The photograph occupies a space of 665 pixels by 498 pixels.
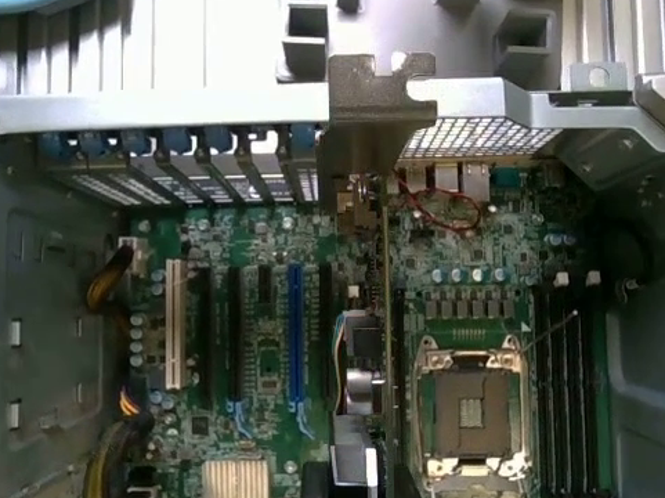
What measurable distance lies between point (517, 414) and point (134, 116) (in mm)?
297

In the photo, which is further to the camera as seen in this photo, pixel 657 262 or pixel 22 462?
pixel 657 262

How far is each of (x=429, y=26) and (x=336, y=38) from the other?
0.068 meters

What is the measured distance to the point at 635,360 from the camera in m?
0.338

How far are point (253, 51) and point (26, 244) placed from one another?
0.228 m

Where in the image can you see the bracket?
(376, 109)

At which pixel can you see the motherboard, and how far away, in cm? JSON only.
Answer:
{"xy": [245, 350], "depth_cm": 36.8}

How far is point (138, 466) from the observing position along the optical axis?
0.356m

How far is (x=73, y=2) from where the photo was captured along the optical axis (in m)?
0.398

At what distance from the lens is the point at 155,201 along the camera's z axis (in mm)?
357

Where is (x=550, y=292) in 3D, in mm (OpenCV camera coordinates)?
(146, 29, 367)

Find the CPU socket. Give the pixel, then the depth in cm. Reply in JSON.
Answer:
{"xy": [469, 412], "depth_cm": 36.1}

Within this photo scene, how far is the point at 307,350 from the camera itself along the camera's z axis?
0.367 m

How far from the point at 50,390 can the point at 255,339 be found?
0.436 ft

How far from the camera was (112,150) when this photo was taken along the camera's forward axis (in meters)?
0.268

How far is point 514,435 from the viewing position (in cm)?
36.0

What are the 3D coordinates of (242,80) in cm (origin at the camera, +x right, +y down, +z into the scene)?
(-6.7, -12.5, 41.0)

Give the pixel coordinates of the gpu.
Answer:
(387, 293)

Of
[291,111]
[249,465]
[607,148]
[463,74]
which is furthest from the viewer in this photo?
[463,74]

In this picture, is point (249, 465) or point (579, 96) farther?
point (249, 465)

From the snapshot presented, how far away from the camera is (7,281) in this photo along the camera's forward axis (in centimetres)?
24.6
